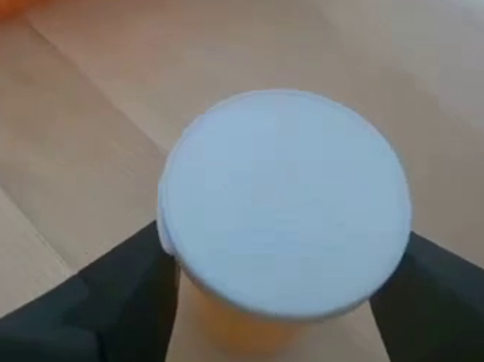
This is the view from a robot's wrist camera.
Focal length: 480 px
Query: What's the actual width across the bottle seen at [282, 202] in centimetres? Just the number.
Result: 4.7
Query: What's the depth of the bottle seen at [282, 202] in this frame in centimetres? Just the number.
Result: 8.9
